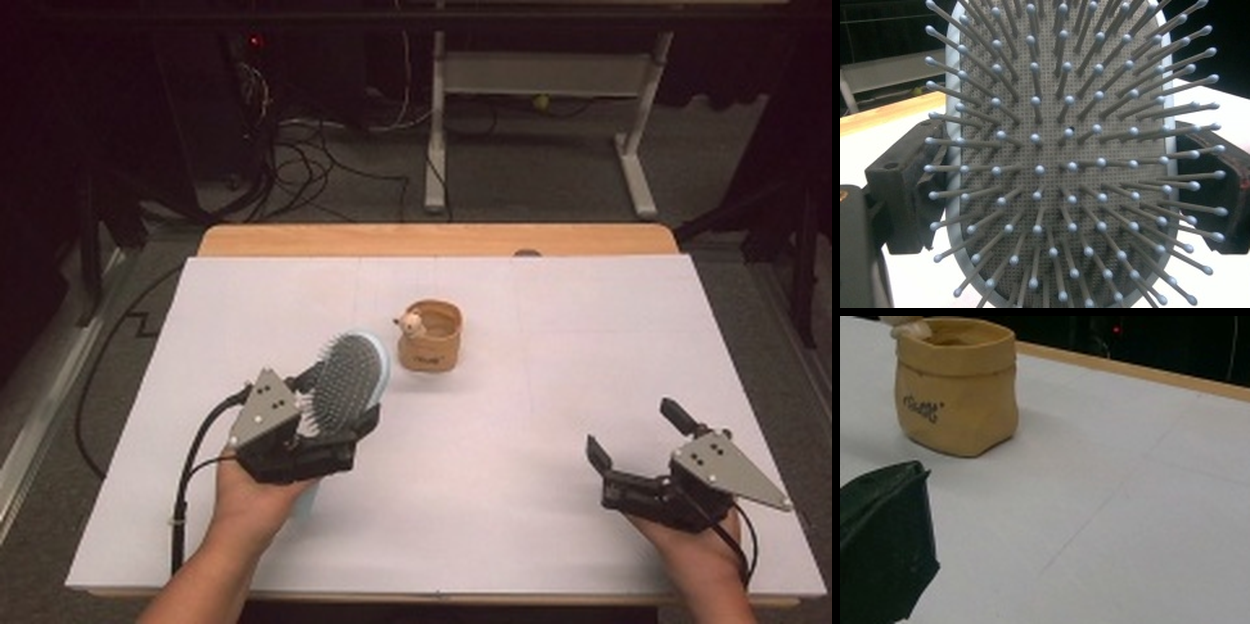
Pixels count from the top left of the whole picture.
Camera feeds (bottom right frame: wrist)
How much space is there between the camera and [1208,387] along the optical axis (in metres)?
0.508

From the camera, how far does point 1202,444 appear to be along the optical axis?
346 mm

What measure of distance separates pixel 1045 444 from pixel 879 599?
0.272 metres

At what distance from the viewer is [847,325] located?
0.614 m

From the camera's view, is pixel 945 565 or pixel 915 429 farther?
pixel 915 429

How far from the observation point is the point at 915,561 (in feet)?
0.291

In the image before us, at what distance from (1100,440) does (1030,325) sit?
52.10 inches

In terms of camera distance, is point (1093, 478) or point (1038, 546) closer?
point (1038, 546)

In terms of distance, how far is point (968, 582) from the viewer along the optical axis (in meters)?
0.226

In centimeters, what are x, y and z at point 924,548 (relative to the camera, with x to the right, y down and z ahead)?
(-2.2, 1.5, 9.1)

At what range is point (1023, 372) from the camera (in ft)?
1.583

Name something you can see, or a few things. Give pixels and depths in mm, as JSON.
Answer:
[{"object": "pot", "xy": [953, 387], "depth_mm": 300}]

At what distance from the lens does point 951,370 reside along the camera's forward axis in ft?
0.966

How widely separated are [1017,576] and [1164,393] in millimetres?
273

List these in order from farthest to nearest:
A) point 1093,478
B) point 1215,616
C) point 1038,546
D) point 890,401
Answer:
point 890,401
point 1093,478
point 1038,546
point 1215,616

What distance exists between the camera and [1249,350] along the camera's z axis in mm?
1604

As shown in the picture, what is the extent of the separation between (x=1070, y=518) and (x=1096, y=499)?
25 millimetres

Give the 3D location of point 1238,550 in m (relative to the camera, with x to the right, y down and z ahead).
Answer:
(0.105, 0.044, 0.239)
